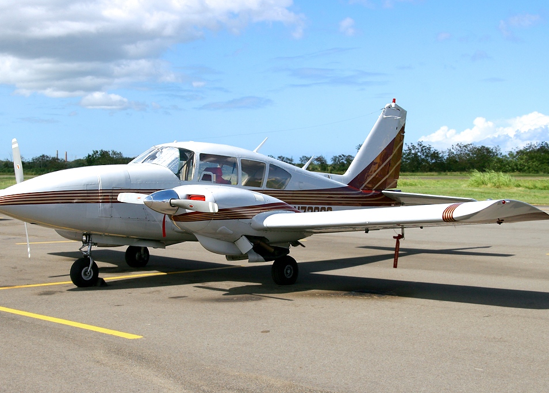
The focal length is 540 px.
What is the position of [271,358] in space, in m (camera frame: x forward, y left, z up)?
(5.33, 0.03, -1.61)

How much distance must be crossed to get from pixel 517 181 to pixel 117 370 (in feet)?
177

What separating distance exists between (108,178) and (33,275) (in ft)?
9.23

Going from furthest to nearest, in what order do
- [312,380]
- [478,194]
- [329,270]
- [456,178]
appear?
[456,178], [478,194], [329,270], [312,380]

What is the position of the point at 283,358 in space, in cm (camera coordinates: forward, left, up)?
(536, -9, -161)

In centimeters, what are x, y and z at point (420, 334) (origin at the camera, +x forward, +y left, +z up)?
(636, -172, -162)

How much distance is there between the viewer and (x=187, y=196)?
8.64 meters

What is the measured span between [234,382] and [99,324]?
2.65 metres

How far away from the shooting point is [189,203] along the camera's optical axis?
28.1ft

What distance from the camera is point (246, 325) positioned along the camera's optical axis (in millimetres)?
6642

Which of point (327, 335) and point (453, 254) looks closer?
point (327, 335)

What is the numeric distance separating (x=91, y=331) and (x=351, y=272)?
20.2ft

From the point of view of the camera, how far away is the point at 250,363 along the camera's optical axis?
5.16 meters

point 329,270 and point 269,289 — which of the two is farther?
point 329,270

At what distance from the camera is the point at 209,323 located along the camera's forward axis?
6.74 meters

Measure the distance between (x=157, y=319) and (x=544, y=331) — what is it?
4.75 m

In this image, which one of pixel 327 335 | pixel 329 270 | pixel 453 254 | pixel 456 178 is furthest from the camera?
pixel 456 178

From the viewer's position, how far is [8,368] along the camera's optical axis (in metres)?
4.84

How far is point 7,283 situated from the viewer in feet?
30.2

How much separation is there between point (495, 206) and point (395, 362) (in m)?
2.85

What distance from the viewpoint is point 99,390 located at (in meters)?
4.32

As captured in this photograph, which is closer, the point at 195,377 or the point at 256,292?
the point at 195,377

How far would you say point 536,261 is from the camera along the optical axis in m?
12.5
